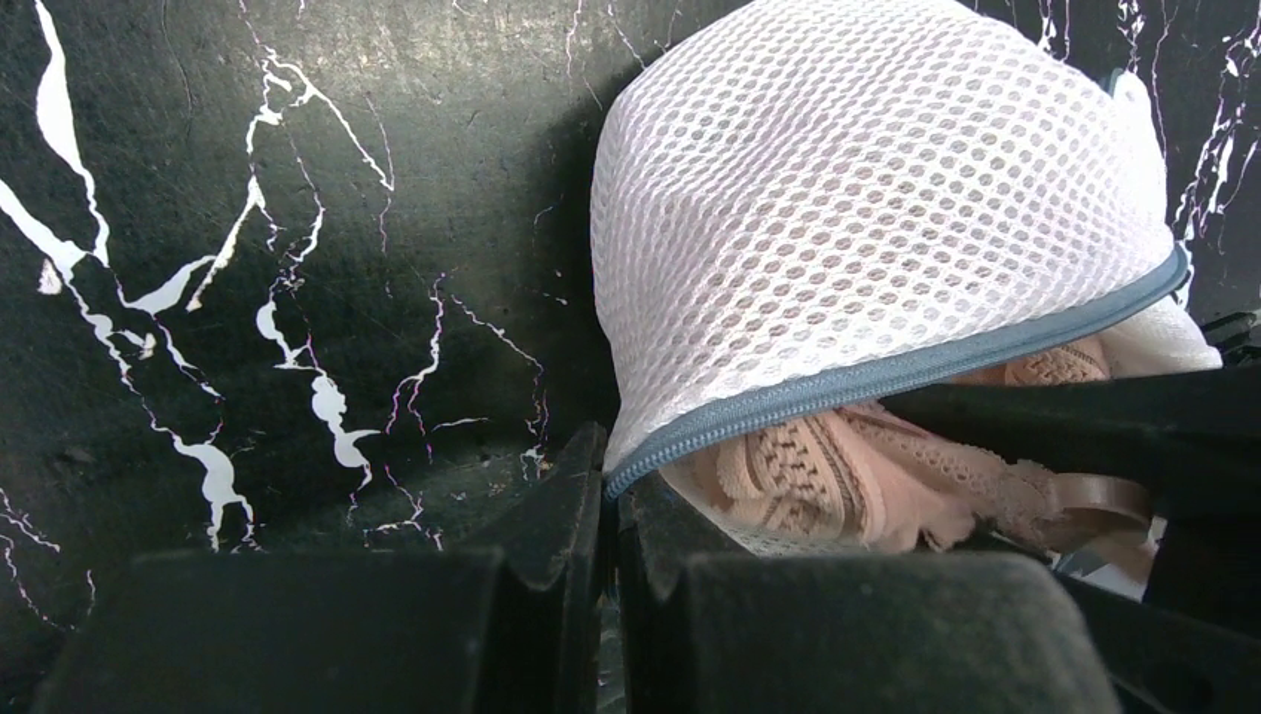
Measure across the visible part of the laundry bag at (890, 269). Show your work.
Physical size ≈ 13.5 cm
Edge pixels: (595, 288), (1185, 251)
Size in pixels = sqrt((1185 - 595)^2 + (288 - 251)^2) = 591 px
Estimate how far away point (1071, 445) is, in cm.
14.1
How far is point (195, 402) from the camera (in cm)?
16.3
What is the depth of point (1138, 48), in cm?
28.1
